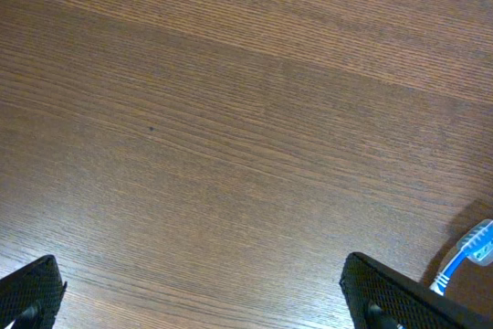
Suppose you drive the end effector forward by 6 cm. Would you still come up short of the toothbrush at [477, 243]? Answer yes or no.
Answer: Yes
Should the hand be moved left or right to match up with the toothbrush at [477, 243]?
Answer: right
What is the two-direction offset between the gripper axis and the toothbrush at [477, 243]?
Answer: 23.2 cm right, 9.8 cm down
